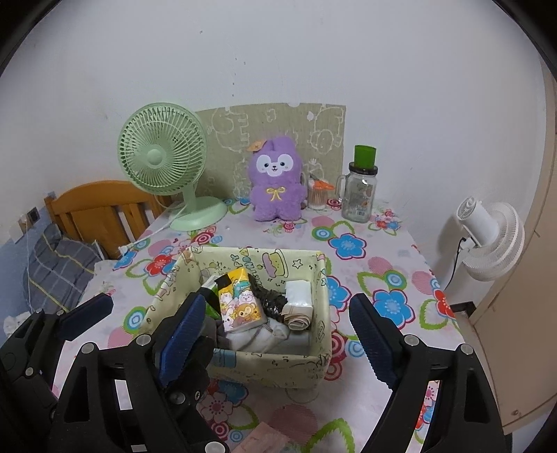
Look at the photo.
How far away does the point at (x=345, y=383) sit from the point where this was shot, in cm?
21.2
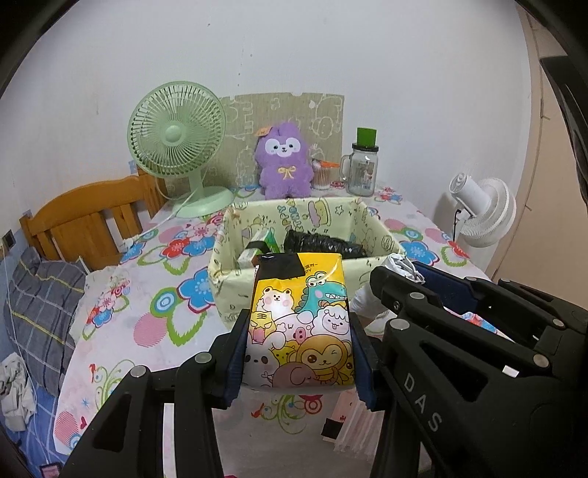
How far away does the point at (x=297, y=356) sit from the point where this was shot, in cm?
9.0
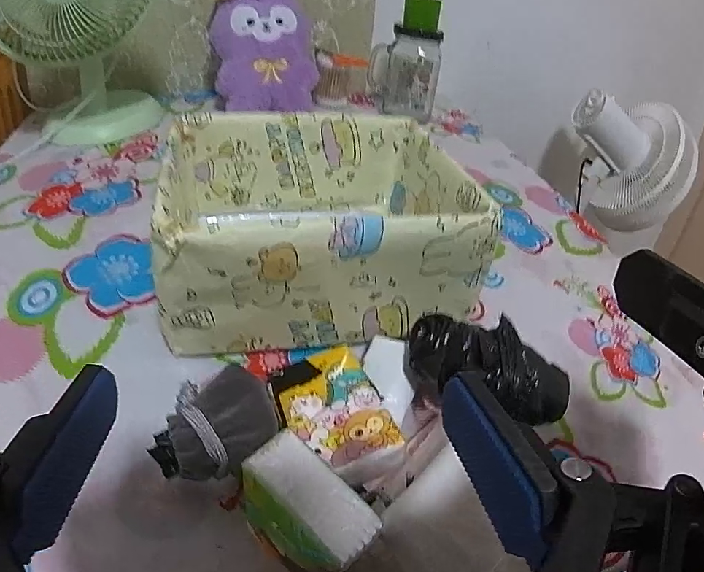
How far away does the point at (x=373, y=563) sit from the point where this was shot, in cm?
18.6
